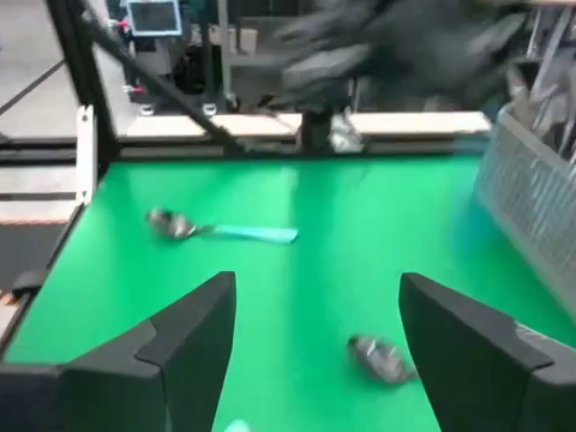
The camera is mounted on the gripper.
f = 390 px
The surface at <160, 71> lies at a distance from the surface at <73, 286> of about 241cm.
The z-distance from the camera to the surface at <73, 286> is 44cm.
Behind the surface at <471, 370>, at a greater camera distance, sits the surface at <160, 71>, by 246cm.
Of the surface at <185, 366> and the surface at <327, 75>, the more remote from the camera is the surface at <327, 75>.
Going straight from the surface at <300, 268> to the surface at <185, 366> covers 42cm.
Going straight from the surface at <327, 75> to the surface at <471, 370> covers 24cm.
